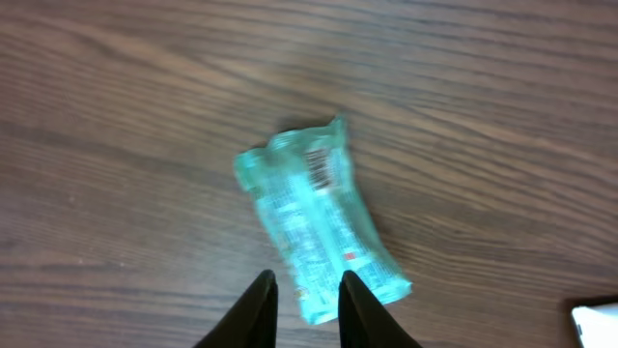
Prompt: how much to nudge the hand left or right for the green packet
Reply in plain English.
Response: About 7mm left, I think.

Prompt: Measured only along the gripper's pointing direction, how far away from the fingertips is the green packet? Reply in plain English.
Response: The green packet: 94mm.

